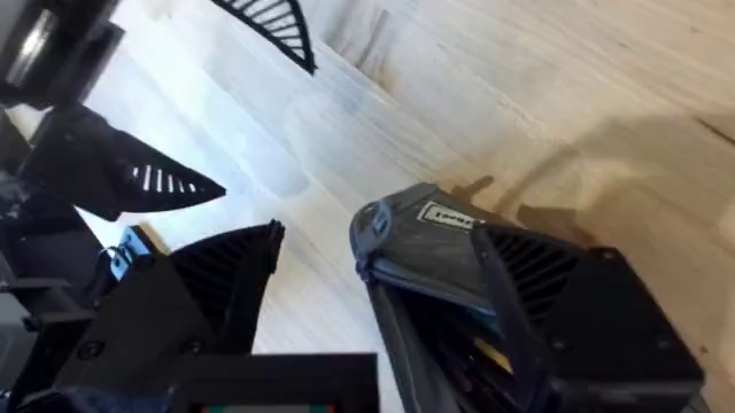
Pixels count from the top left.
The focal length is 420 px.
<question>Which is more close to camera, the point at (148,84) or the point at (671,239)?</question>
<answer>point at (671,239)</answer>
<question>Kindly provide the distance between the point at (513,93) and the point at (530,209). Use cm.</question>
<answer>7.5</answer>
<question>What's the z-distance of the point at (513,93) from the camera, in cm?</question>
<answer>26.8</answer>
